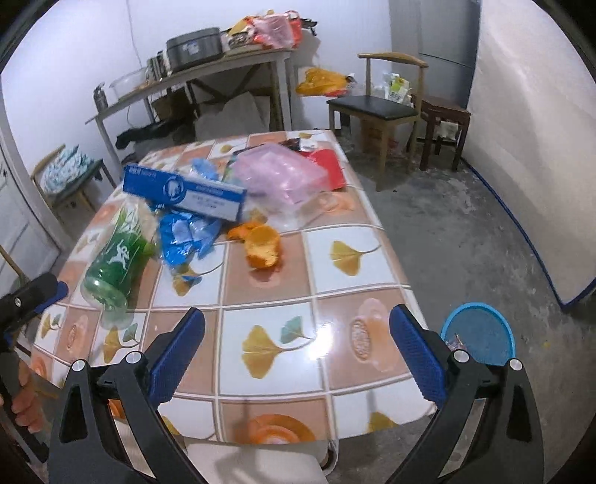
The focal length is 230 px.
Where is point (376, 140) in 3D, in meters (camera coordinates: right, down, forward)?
(0.536, -0.698, 1.339)

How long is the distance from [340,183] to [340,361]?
26.4 cm

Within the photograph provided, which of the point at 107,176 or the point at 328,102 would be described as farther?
the point at 107,176

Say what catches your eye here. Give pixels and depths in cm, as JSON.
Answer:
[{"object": "blue box", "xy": [186, 194], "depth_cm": 28.4}, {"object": "green bottle", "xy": [116, 257], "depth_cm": 22.5}, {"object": "tiled counter", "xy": [354, 261], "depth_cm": 25.9}, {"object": "blue bin", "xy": [481, 335], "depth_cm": 45.8}]

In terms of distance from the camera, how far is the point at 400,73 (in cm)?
140.7

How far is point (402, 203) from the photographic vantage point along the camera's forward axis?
104.8 cm

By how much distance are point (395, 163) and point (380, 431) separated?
148.0 centimetres

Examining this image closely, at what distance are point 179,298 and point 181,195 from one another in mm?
139

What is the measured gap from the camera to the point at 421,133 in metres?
1.192

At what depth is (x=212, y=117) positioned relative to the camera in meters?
1.234

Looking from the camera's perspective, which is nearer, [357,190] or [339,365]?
[339,365]

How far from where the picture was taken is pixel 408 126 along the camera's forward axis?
119.3 cm

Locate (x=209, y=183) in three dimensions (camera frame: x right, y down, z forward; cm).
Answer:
(-11.3, -8.3, 28.2)

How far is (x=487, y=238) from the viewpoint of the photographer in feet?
2.741

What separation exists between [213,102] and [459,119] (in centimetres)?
170.5

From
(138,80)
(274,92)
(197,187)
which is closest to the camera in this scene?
(197,187)

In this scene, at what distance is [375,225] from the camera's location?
0.306m

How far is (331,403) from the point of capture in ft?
0.529
